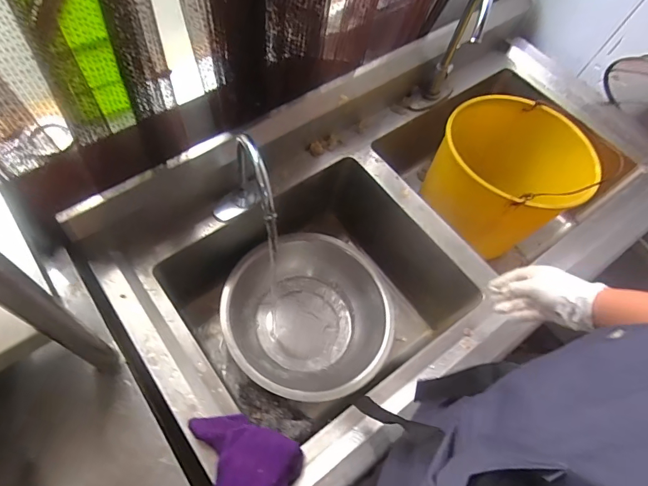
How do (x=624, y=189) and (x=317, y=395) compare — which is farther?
(x=624, y=189)

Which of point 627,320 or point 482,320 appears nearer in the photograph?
point 627,320

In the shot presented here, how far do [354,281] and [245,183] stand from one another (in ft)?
1.274

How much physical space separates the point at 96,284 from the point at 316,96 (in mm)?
556

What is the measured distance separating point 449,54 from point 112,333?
903 millimetres

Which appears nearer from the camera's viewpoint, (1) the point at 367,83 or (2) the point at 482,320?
(2) the point at 482,320

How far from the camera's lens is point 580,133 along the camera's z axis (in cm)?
106.9

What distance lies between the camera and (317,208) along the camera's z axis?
1.022m

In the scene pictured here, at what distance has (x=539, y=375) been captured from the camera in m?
0.394

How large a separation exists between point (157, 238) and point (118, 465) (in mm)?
404

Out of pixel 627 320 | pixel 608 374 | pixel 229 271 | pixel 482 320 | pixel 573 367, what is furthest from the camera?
pixel 229 271

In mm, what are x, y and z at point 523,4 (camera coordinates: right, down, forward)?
(481, -588, 1127)

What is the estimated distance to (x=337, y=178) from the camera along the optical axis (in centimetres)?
97.7

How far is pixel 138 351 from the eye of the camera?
2.183 ft

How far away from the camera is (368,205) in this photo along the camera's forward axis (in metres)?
1.035

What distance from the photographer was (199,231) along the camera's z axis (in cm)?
84.6

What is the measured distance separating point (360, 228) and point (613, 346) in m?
0.738

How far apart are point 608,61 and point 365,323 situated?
2.794 ft

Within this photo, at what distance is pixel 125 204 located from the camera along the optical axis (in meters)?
0.703

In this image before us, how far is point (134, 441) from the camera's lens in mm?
598

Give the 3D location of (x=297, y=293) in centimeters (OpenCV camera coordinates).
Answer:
(-7.1, 12.7, 103.6)

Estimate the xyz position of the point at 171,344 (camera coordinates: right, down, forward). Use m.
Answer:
(-0.263, 0.173, 0.686)

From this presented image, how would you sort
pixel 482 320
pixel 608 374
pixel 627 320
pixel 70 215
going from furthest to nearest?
1. pixel 482 320
2. pixel 70 215
3. pixel 627 320
4. pixel 608 374
